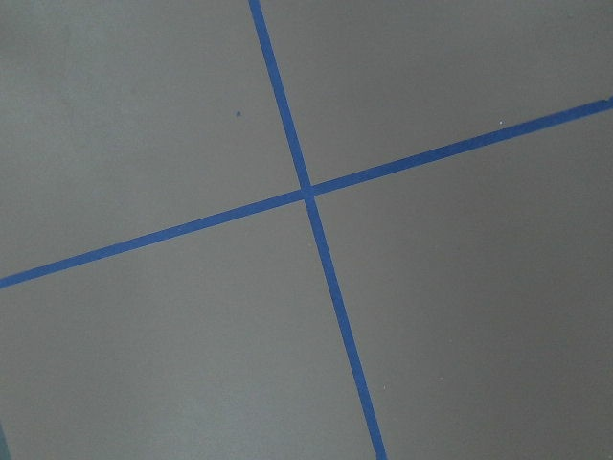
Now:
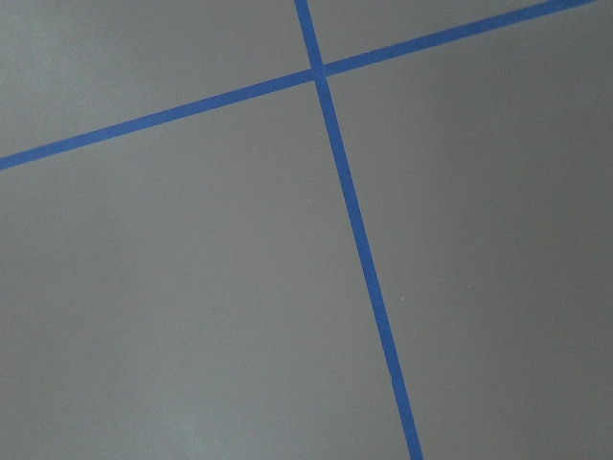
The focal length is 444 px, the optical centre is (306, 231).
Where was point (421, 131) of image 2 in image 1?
[399, 243]
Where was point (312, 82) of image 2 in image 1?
[302, 200]
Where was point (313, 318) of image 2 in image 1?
[309, 403]
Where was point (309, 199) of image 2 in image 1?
[303, 301]
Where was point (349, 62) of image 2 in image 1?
[334, 183]
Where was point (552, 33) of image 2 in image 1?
[517, 154]
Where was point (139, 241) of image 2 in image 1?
[160, 336]
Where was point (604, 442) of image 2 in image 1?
out of view
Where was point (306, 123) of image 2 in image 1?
[298, 235]
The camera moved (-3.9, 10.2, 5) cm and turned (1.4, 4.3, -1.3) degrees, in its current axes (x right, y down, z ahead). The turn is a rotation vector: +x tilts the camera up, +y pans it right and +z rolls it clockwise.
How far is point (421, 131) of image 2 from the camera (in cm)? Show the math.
Match in image 1: (399, 243)
Lens distortion: small
Without the rotation = (399, 243) rotated by (-1.4, -4.3, 1.3) degrees = (364, 255)
Parallax in y = 255 − 131 = 124 px
Pixels from centre = 255 − 231 = 24 px
Depth = (focal length × move down − pixels from centre × move ahead) / parallax = (444 × 10.2 − 24 × 5) / 124 = (4528.8 − 120) / 124 = 4408.8 / 124 = 35.6 cm
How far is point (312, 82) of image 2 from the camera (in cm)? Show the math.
Match in image 1: (302, 200)
Lens distortion: small
Without the rotation = (302, 200) rotated by (-1.4, -4.3, 1.3) degrees = (269, 210)
Parallax in y = 210 − 82 = 128 px
Pixels from centre = 210 − 231 = -21 px
Depth = (focal length × move down − pixels from centre × move ahead) / parallax = (444 × 10.2 − (-21) × 5) / 128 = (4528.8 − (-105)) / 128 = 4633.8 / 128 = 36.2 cm
